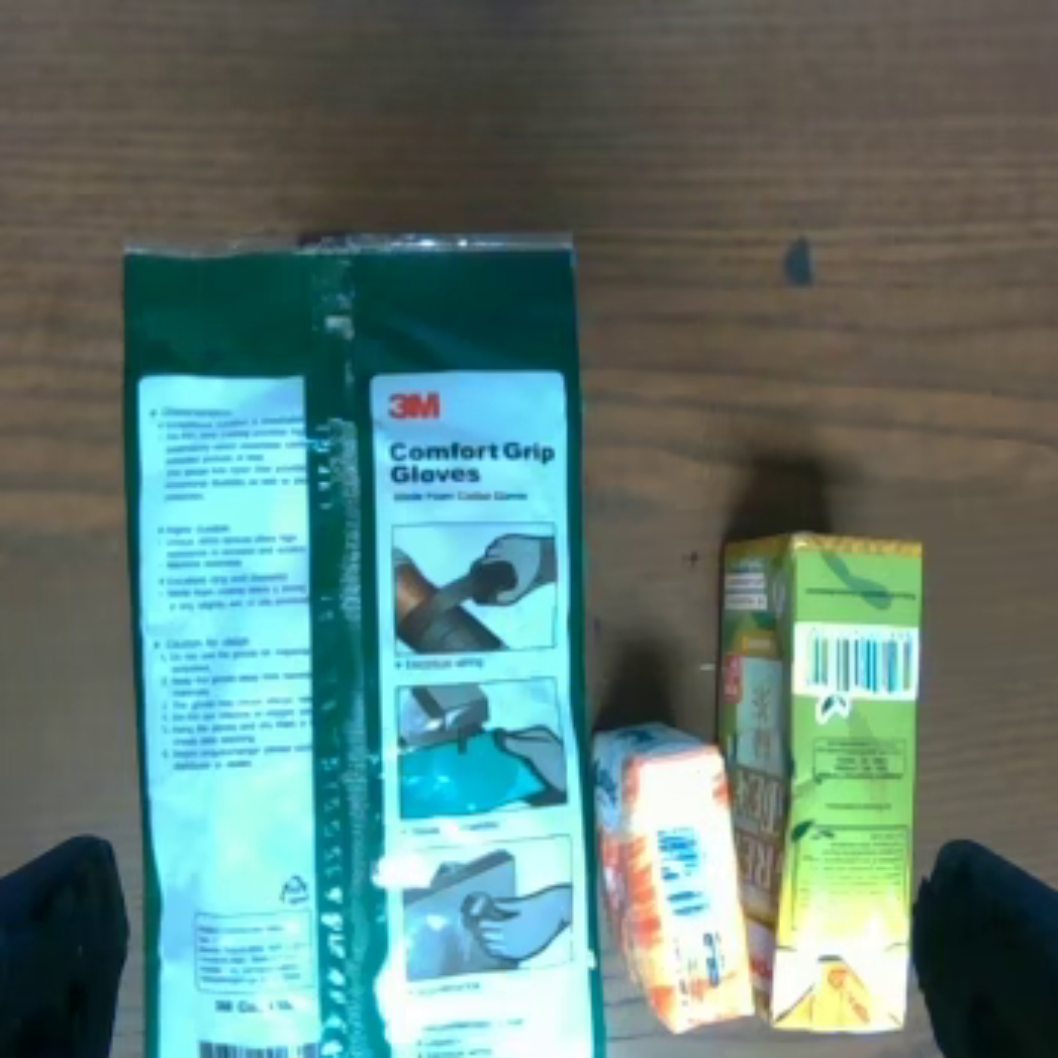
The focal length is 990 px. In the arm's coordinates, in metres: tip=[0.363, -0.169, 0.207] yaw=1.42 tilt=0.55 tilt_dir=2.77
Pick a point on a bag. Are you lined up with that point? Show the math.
Bag: at (356, 368)
Spot straight below the gripper: (419, 717)
Gap right in the picture ≈ -0.021 m
Gap up in the picture ≈ 0.105 m
Picture right, in the arm's axes = (cos(yaw), sin(yaw)) = (cos(1.42), sin(1.42)) = (0.150, 0.989)
Picture up, in the arm's axes = (-sin(yaw), cos(yaw)) = (-0.989, 0.150)
Move = gap right × picture right + gap up × picture up = -0.021 × (0.150, 0.989) + 0.105 × (-0.989, 0.150) = (-0.107, -0.005) m
New position = tip + move = (0.363, -0.169) + (-0.107, -0.005) = (0.256, -0.174) m
Length of the move = √((-0.107)² + (-0.005)²) = 0.107 m
Lined up (within 0.02 m)? 0.107 ≥ 0.02, so no
